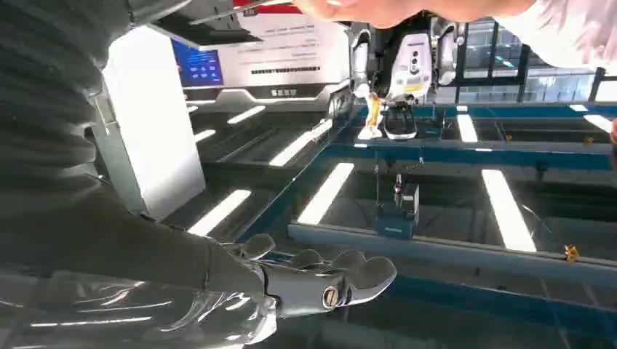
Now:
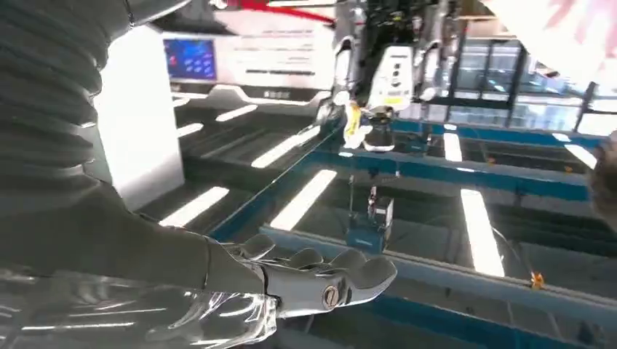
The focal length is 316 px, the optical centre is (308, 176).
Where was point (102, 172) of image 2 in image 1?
[130, 184]
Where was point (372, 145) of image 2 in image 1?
[395, 133]
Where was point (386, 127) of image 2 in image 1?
[407, 115]
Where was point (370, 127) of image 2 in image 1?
[391, 116]
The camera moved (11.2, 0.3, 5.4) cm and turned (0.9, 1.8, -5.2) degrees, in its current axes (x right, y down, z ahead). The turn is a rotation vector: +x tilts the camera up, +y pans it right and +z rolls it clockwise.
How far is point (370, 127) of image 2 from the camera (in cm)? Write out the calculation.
Match in image 1: (391, 116)
Lens distortion: small
Without the rotation = (391, 116) rotated by (-0.9, -1.8, 5.2) degrees = (385, 129)
Parallax in x = 385 - 370 = 15 px
Pixels from centre = 385 - 308 = 77 px
Depth = (focal length × move right - pixels from centre × move ahead) / parallax = (316 × 11.2 - 77 × 5.4) / 15 = (3539.2 - 415.8) / 15 = 3123.4 / 15 = 208.2 cm
